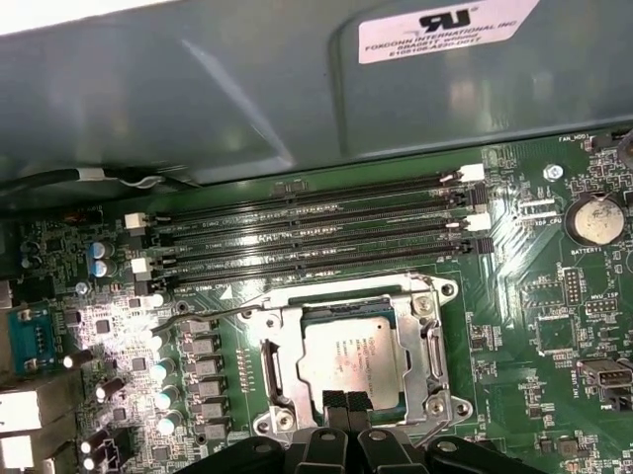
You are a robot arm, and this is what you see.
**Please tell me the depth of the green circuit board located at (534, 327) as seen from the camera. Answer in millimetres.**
around 176 mm

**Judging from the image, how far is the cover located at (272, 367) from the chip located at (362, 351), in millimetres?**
around 43 mm

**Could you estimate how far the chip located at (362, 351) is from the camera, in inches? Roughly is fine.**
around 7 in

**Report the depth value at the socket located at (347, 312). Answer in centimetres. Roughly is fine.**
around 18 cm

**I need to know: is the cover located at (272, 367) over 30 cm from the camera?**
no

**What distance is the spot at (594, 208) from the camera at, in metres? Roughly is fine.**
around 0.17 m

